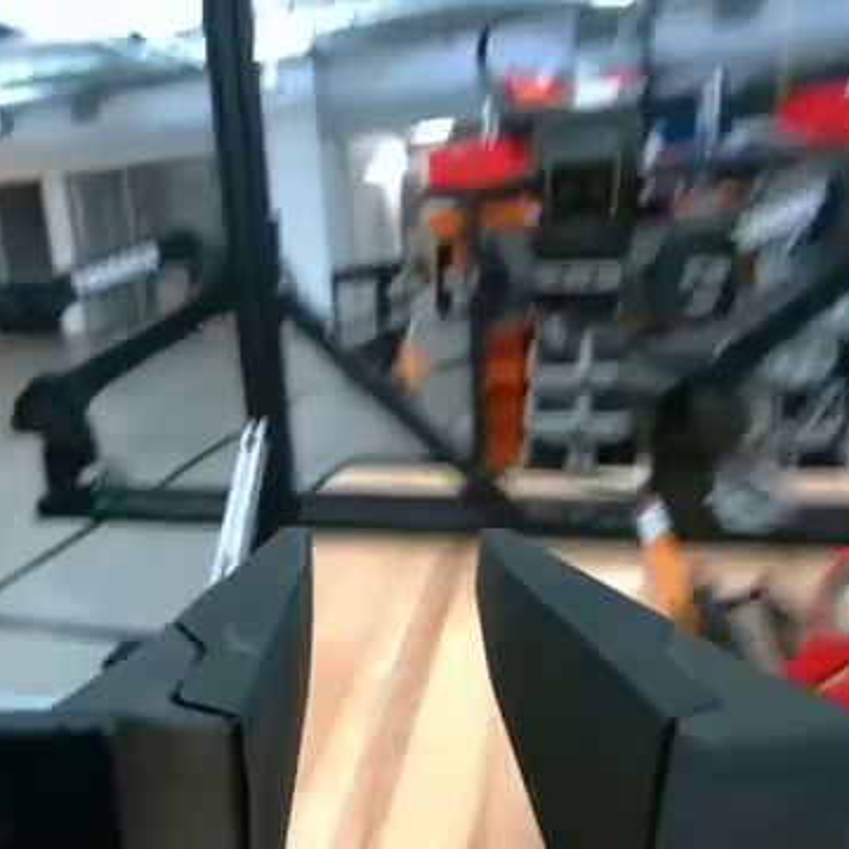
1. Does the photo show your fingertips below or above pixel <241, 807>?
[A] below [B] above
B
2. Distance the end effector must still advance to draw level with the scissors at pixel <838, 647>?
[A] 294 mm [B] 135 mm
B
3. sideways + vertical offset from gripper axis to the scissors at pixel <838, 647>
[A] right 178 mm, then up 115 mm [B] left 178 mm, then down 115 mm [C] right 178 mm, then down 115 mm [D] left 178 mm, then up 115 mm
C
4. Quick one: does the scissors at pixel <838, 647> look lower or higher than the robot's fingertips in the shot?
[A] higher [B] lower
B
